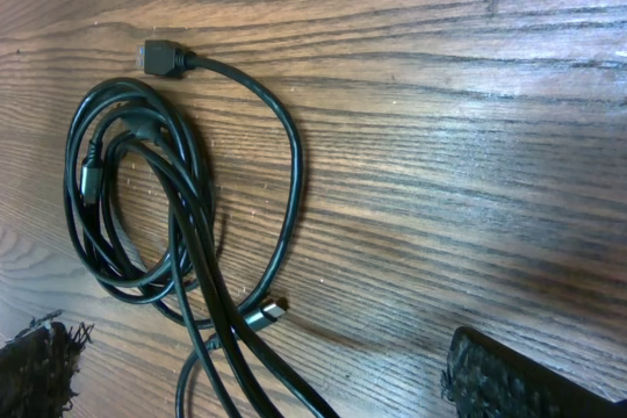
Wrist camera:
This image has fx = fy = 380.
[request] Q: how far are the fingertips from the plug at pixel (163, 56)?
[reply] roughly 14.2cm
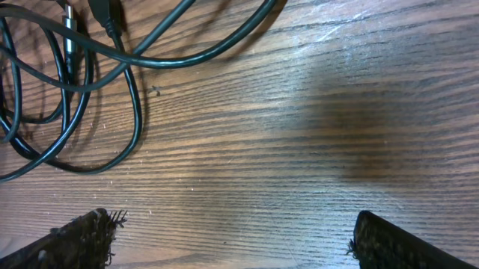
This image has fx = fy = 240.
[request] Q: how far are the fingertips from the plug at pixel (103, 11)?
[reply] roughly 14.4cm
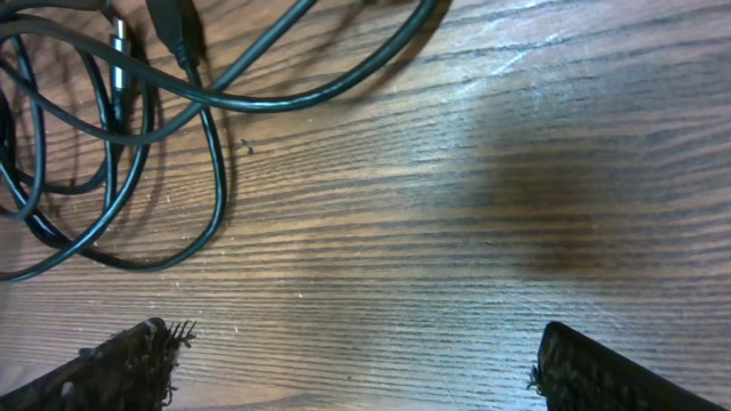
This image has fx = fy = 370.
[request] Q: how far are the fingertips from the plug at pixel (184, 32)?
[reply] roughly 13.7cm
